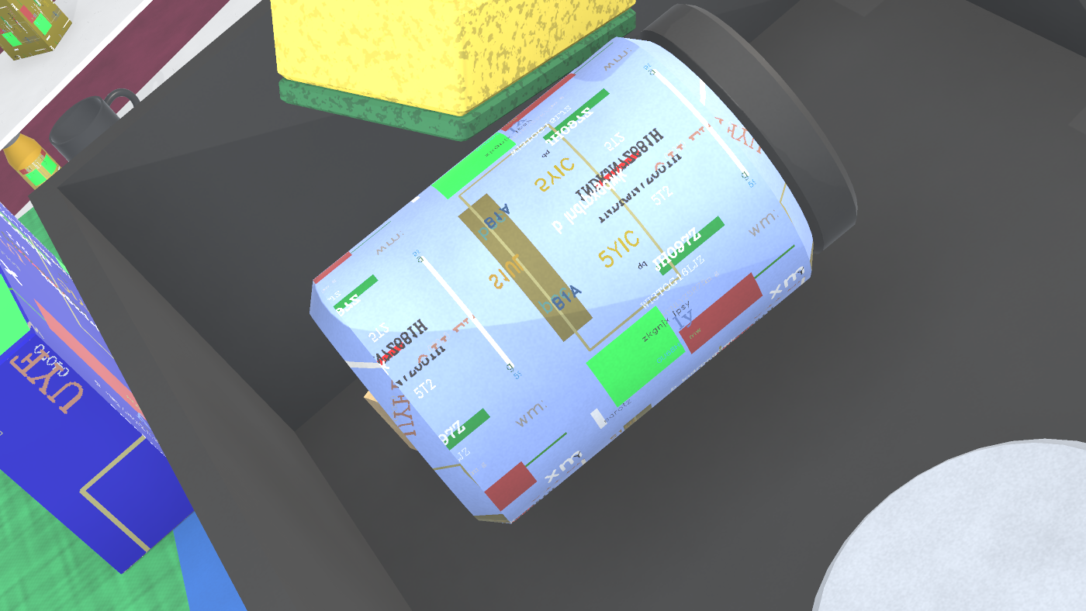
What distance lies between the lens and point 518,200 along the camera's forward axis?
455mm

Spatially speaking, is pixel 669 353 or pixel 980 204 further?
pixel 980 204

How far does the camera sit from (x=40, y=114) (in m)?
3.026

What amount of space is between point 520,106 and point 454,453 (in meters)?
0.173

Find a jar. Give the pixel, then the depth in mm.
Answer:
[587,259], 449 mm

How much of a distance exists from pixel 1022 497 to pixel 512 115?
0.246 metres

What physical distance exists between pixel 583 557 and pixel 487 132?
0.502 feet

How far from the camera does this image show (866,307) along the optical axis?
50.7cm

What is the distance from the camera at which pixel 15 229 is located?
70.9 centimetres

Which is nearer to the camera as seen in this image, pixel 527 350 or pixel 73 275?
pixel 527 350

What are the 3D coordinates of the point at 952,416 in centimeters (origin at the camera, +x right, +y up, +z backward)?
(10.1, -2.8, -46.6)

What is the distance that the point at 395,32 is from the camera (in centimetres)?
44.1

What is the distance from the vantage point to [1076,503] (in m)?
0.386

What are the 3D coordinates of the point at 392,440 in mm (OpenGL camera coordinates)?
(-46, -41, -576)

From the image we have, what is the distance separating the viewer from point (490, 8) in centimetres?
44.1

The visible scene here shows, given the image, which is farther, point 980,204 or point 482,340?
point 980,204

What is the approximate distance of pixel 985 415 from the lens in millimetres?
461

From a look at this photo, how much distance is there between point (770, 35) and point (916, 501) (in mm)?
244
